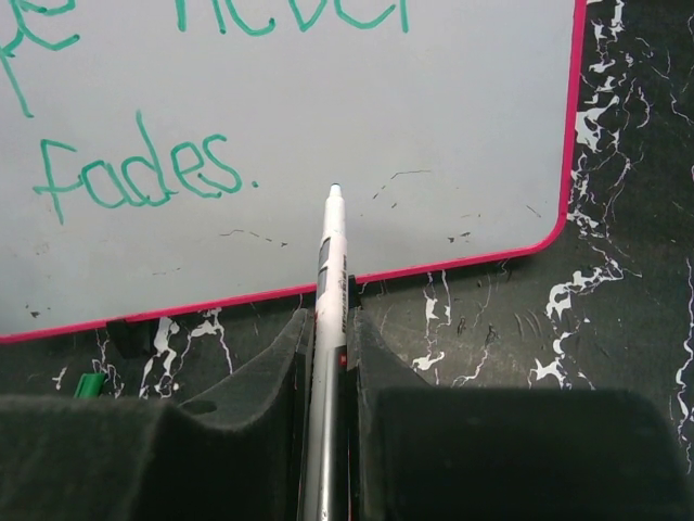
The surface at (609,237) sits 34.2 cm from the camera.
Measured from the camera, the surface at (93,74) is 24.5 cm away.
From where the picture was taken, the surface at (403,297) is about 34.3 cm away.
The surface at (112,228) is at a depth of 29.2 cm.
The distance of the surface at (112,228) from the surface at (312,130) is about 13.9 cm.
The real-world distance between the surface at (403,297) and the surface at (233,281) is approximately 12.1 cm.
The distance from the camera to the surface at (41,43) comes out to 23.7 cm.
Straight-line distance, the surface at (609,237) to the surface at (93,74): 34.9 cm.
